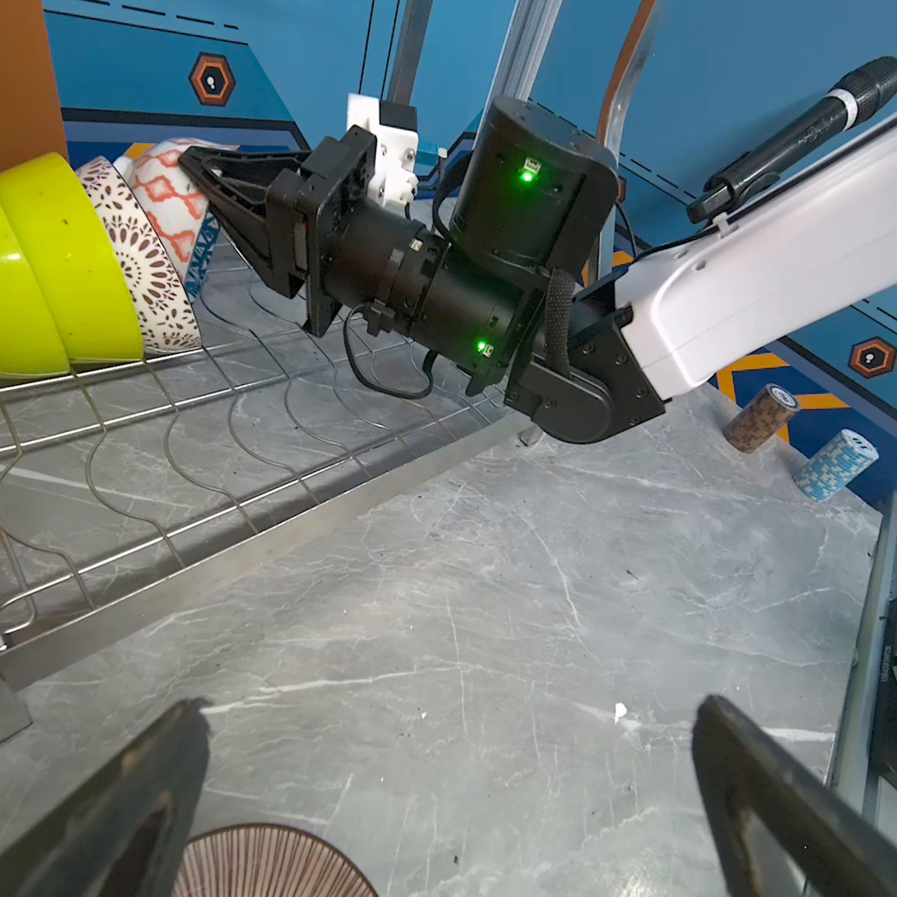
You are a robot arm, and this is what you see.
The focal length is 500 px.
Q1. How far does the striped bowl near 274,863 sit to either side of the jaws? [centimeters]
A1. Approximately 6.5cm to the left.

Q2. How big is the sideways gap from the hand to the brown-and-white patterned bowl near 141,263, and which way? [centimeters]
A2. It comes to 17.1cm to the left.

Q3. In this picture, how far from the camera is the brown-and-white patterned bowl near 141,263? [centimeters]
A3. Around 27.5cm.

Q4. Up or down, in the image from the gripper's camera, to point the fingers at the brown-and-white patterned bowl near 141,263?
A4. It's up.

Q5. Report the depth value at the striped bowl near 274,863. [centimeters]
A5. It's roughly 18.1cm from the lens.

